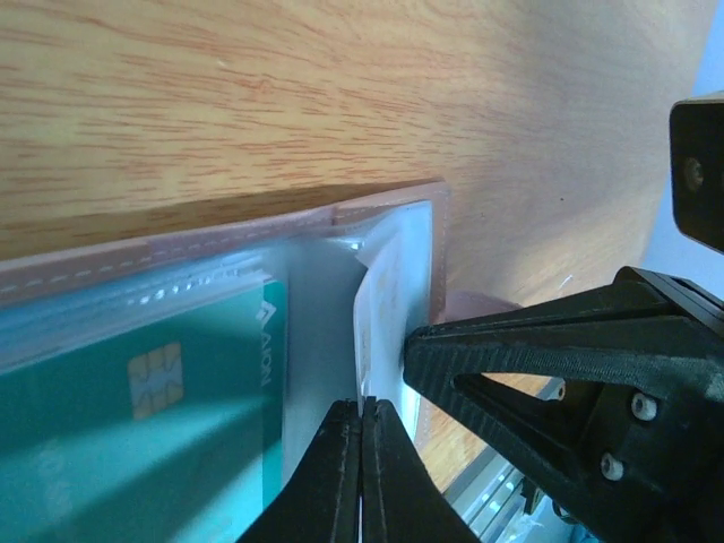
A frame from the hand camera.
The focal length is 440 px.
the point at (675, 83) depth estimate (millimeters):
424
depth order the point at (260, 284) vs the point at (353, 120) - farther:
point at (353, 120)
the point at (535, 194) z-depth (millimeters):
212
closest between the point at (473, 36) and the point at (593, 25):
point at (473, 36)
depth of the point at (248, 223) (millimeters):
88
